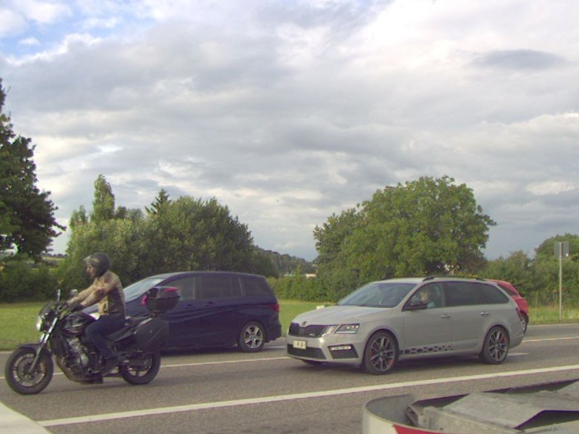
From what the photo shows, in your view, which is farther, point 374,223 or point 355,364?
point 374,223

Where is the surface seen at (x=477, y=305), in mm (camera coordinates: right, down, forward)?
(3145, 1448, 11467)

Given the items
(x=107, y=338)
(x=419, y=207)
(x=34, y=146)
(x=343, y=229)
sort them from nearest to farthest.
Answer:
1. (x=107, y=338)
2. (x=34, y=146)
3. (x=419, y=207)
4. (x=343, y=229)

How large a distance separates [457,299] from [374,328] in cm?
201

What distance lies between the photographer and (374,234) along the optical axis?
73763mm

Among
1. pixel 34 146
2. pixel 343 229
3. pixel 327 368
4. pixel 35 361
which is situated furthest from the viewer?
pixel 343 229

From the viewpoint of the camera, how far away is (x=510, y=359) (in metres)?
11.1

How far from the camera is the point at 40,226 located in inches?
852

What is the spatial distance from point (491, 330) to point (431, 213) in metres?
63.8

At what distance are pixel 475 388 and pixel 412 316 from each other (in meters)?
2.50

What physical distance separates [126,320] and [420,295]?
5.07m

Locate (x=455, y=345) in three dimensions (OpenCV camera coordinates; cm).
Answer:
(271, 204, 1112)

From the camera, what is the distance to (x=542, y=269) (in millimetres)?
65141

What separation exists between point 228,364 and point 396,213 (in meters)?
63.5

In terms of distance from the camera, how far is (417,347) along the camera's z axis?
418 inches

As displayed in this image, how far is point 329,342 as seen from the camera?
9860mm

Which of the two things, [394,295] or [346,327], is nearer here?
[346,327]

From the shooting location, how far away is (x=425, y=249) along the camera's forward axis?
70579 millimetres

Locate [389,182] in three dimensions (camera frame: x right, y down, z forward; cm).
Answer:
(1127, -371, 7781)

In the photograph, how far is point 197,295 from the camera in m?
12.6

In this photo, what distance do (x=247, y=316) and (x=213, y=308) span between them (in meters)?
0.86

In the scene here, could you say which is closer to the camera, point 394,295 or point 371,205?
point 394,295

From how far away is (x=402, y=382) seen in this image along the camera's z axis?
28.3 feet
